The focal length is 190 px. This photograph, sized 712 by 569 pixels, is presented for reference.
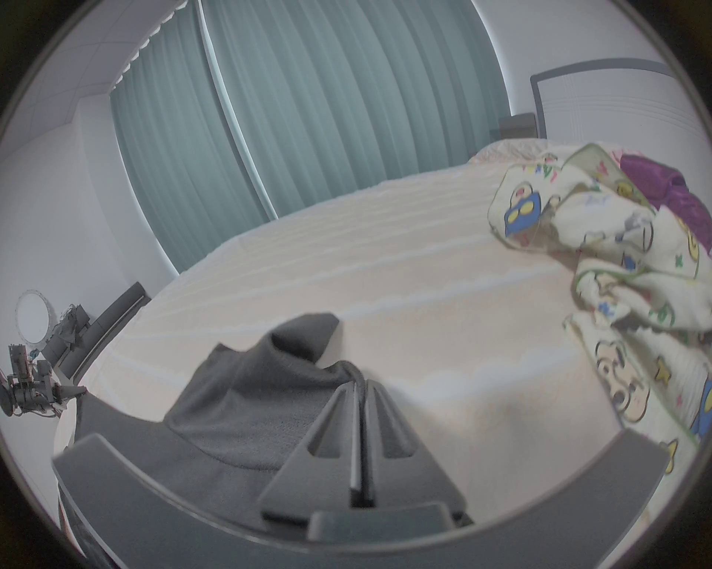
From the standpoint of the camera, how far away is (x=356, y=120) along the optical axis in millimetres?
944

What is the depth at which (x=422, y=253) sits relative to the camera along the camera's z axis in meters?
0.20

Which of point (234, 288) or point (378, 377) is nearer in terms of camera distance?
point (378, 377)

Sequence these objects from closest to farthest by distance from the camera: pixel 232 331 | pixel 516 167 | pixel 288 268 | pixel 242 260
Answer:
pixel 516 167 < pixel 232 331 < pixel 288 268 < pixel 242 260

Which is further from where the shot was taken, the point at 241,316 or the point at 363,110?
the point at 363,110

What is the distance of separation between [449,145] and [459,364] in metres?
1.40

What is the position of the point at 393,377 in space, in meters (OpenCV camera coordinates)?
(0.022, 0.054, 0.104)

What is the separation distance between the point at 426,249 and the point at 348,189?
3.784 ft

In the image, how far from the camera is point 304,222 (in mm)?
608

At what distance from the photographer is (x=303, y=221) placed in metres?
0.62

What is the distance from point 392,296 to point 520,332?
0.329 feet

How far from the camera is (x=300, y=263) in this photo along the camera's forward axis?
29.9 cm

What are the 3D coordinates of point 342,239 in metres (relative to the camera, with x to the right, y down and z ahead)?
(-0.022, -0.078, 0.328)

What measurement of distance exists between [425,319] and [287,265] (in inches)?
9.90

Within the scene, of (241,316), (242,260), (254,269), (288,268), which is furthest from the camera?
(242,260)

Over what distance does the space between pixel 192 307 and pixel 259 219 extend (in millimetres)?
1243

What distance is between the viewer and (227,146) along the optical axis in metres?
1.04

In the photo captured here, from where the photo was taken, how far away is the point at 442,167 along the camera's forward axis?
107.2 centimetres

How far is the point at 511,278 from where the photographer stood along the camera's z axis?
131mm

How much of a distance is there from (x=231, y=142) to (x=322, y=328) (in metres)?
1.62

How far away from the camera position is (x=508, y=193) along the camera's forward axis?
5.80 inches

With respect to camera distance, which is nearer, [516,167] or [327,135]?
[516,167]

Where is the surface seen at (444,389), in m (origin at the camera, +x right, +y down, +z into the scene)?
(0.046, 0.055, 0.088)
